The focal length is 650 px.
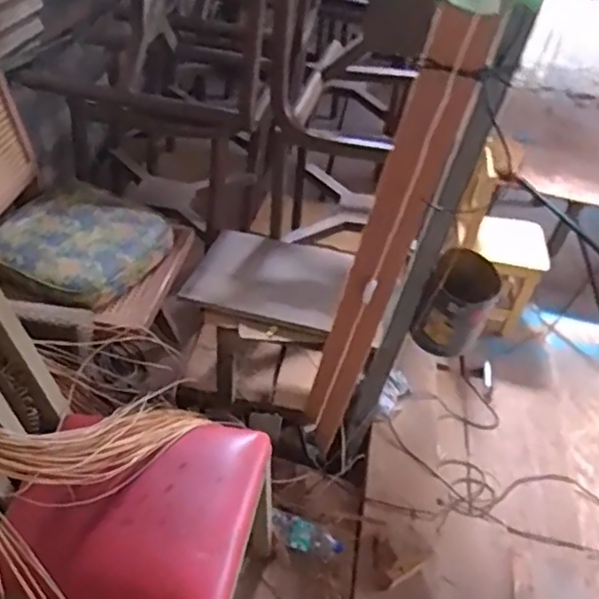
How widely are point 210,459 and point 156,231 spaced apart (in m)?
0.728

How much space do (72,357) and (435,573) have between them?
1.023 m

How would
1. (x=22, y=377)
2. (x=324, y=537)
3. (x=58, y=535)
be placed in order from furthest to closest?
(x=324, y=537) → (x=22, y=377) → (x=58, y=535)

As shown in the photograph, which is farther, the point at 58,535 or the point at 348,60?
the point at 348,60

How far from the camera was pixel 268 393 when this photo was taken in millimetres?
2012

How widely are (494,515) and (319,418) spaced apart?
55.8 cm

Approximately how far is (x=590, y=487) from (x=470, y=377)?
472mm

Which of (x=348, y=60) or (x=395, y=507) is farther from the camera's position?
(x=348, y=60)

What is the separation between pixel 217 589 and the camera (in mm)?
1043

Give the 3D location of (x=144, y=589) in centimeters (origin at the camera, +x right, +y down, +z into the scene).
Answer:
(-26.3, 49.7, 103.9)

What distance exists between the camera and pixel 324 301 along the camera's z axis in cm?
181.4

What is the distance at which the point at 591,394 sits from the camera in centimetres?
227.3

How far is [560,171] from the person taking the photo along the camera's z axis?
2658 mm

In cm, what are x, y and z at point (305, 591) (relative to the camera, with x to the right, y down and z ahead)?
(1.5, 69.7, 149.1)

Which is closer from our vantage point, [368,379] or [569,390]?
[368,379]

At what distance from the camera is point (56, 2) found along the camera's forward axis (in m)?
2.407

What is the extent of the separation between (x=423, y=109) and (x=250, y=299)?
0.738m

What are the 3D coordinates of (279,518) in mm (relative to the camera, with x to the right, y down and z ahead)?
(-51, 567, 1624)

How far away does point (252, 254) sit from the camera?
1.915 meters

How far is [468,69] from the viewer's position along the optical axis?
1.217 m

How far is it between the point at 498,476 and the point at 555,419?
34.2cm

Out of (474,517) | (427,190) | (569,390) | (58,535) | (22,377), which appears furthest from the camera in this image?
(569,390)

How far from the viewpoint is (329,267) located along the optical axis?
1853 mm
